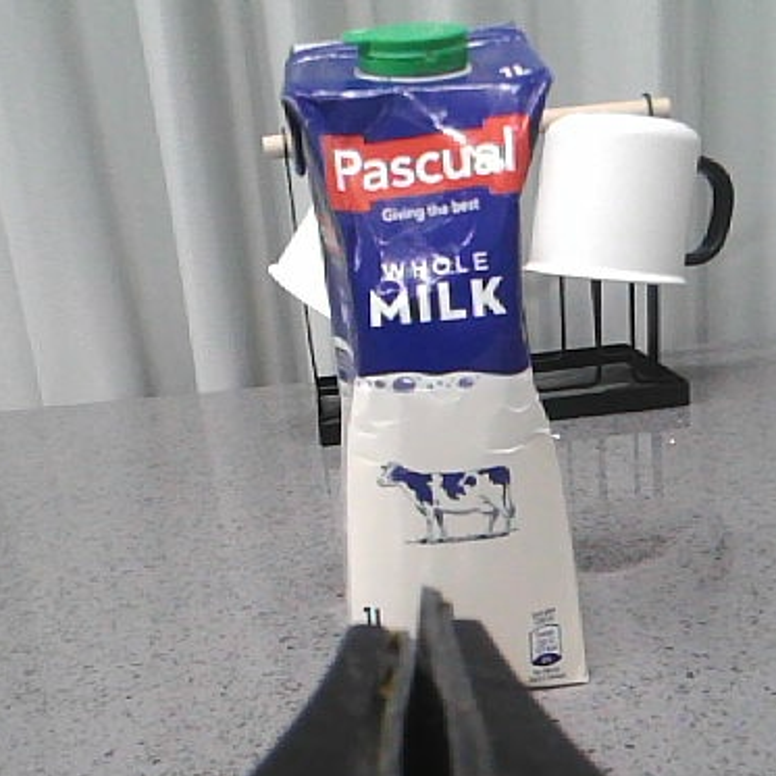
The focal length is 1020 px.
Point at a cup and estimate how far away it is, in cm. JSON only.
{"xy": [614, 171], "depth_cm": 54.1}
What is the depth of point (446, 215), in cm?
27.1
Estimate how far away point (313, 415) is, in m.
0.677
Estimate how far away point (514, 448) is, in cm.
29.1
